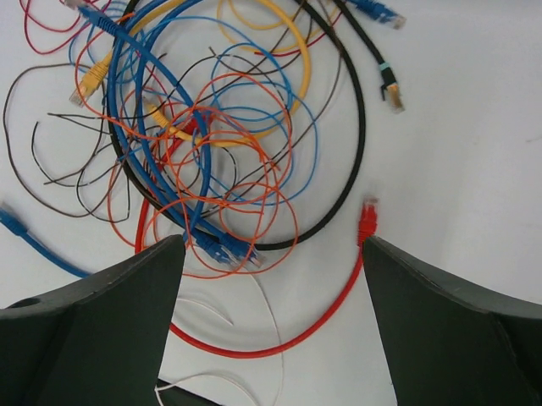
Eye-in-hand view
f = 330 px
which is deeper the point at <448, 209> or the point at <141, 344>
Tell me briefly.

The farther one is the point at <448, 209>.

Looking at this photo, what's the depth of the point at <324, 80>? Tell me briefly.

30 cm from the camera.

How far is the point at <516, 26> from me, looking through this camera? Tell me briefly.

Estimated at 28 cm.

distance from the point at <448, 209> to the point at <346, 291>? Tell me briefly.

That's roughly 11 cm.

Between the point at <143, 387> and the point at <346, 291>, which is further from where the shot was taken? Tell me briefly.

The point at <346, 291> lies farther out.

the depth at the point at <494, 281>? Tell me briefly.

I'd estimate 27 cm.

